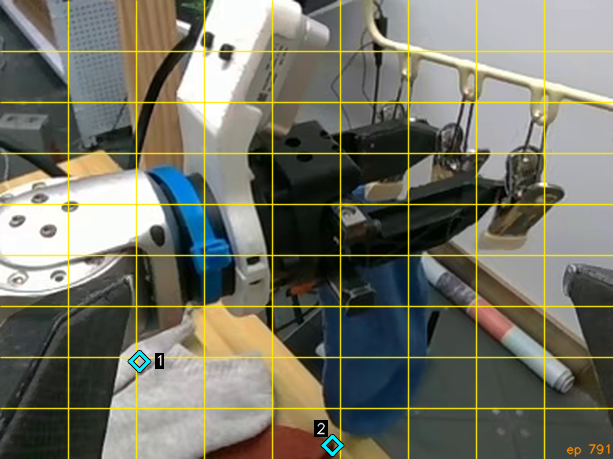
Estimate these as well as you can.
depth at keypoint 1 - 44.0cm.
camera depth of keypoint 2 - 40.4cm.
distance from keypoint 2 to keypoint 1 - 14.5cm.
